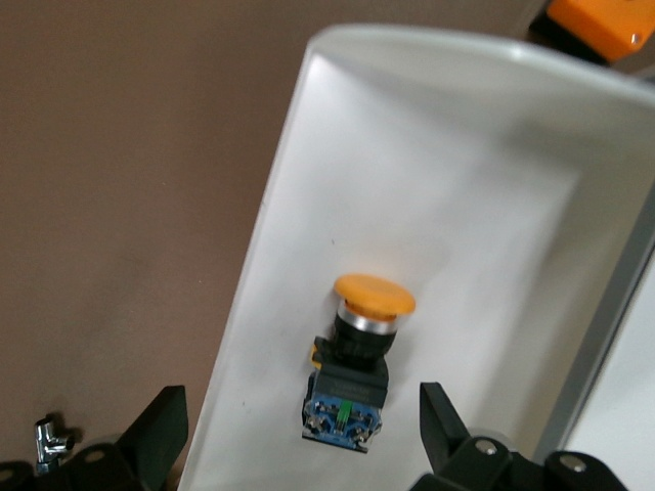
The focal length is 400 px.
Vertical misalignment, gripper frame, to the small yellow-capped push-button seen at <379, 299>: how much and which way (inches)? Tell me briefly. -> 1.2 inches up in the tool frame.
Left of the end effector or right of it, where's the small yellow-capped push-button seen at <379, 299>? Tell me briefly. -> Confirmed: right.
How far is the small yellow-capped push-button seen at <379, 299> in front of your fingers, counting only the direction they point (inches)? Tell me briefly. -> Approx. 1.2 inches.
